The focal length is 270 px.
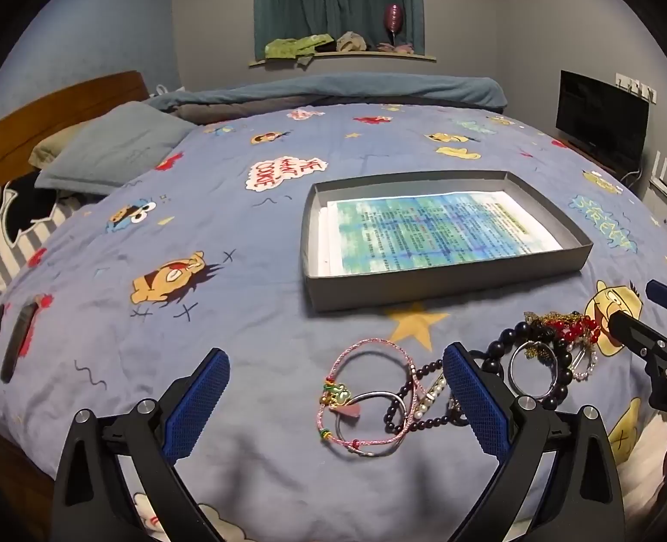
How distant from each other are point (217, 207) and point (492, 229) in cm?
38.2

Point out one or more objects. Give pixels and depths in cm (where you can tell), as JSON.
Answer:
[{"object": "silver bangle", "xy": [373, 395]}, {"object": "folded blue blanket", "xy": [337, 91], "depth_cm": 101.0}, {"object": "pink cord bracelet", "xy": [371, 341]}, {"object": "shallow grey tray", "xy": [443, 278], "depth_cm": 18.9}]

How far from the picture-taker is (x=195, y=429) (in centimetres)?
6.9

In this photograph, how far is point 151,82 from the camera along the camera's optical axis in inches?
47.19

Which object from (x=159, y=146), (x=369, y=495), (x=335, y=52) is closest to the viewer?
(x=369, y=495)

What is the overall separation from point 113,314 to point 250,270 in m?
0.168

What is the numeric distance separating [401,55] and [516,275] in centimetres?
245.3

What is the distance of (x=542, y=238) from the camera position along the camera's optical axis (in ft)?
0.799

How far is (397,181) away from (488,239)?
0.463 ft

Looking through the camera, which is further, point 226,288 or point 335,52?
point 335,52

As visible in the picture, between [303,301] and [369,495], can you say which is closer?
[369,495]

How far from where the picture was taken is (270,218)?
1.097ft

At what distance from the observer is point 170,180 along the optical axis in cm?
49.1

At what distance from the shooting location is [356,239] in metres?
0.281

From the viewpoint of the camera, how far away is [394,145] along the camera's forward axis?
533mm

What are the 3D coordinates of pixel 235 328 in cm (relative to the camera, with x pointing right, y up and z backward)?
(-7.9, -4.6, -20.0)

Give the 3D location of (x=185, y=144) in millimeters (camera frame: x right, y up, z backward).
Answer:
(-510, 437, -739)

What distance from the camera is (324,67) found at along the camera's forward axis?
1.764m
